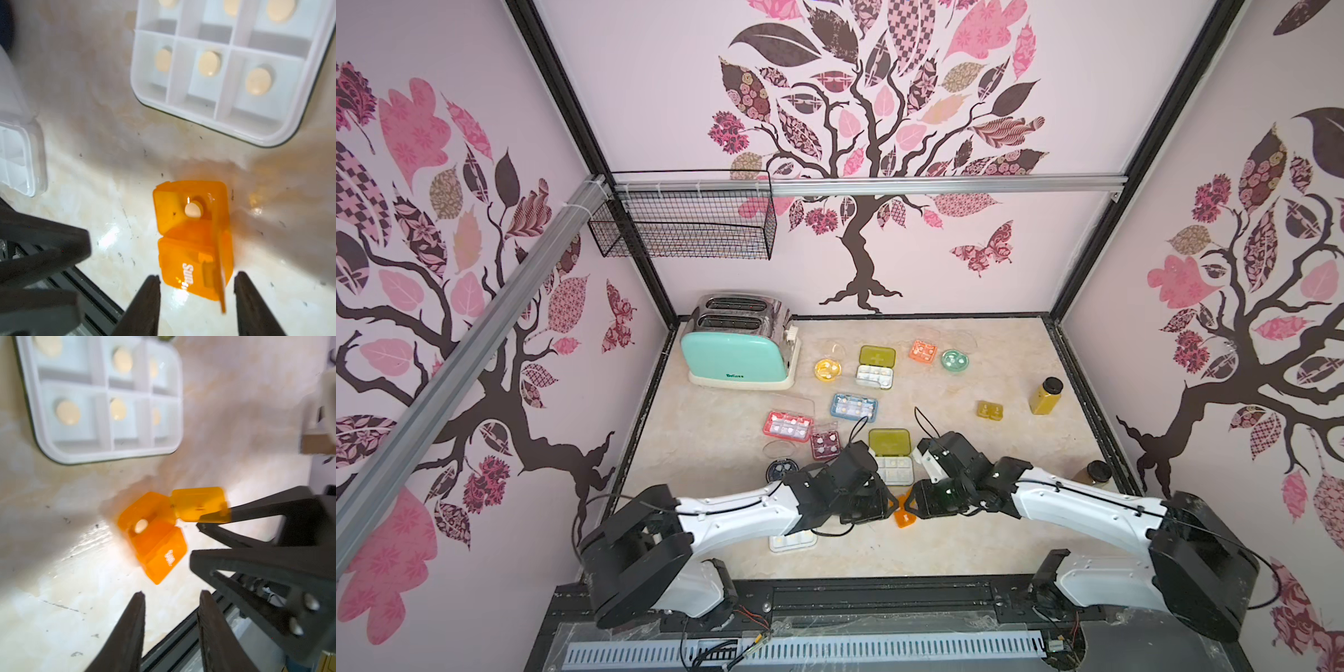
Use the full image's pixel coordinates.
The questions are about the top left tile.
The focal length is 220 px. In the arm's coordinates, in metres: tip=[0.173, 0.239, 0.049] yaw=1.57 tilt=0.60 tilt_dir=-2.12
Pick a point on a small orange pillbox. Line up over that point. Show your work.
Small orange pillbox: at (189, 255)
Spot straight below the gripper: (218, 266)
Gap right in the picture ≈ -0.017 m
Gap up in the picture ≈ 0.002 m
Picture right, in the arm's axes = (cos(yaw), sin(yaw)) = (cos(1.57), sin(1.57)) = (0.001, 1.000)
Picture up, in the arm's axes = (-sin(yaw), cos(yaw)) = (-1.000, 0.001)
Move = gap right * picture right + gap up * picture up = -0.017 * (0.001, 1.000) + 0.002 * (-1.000, 0.001) = (-0.002, -0.017) m
New position = tip + move = (0.173, 0.239) + (-0.002, -0.017) = (0.171, 0.222) m
Distance to move = sqrt((-0.002)^2 + (-0.017)^2) = 0.017 m
Already lined up (within 0.02 m)? 0.017 < 0.02, so yes
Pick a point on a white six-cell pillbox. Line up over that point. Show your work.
White six-cell pillbox: at (233, 43)
Spot straight below the gripper: (218, 266)
Gap right in the picture ≈ 0.005 m
Gap up in the picture ≈ 0.099 m
Picture right, in the arm's axes = (cos(yaw), sin(yaw)) = (cos(1.57), sin(1.57)) = (0.001, 1.000)
Picture up, in the arm's axes = (-sin(yaw), cos(yaw)) = (-1.000, 0.001)
Move = gap right * picture right + gap up * picture up = 0.005 * (0.001, 1.000) + 0.099 * (-1.000, 0.001) = (-0.099, 0.005) m
New position = tip + move = (0.173, 0.239) + (-0.099, 0.005) = (0.074, 0.244) m
Distance to move = sqrt((-0.099)^2 + 0.005^2) = 0.099 m
Already lined up (within 0.02 m)? 0.099 >= 0.02, so no
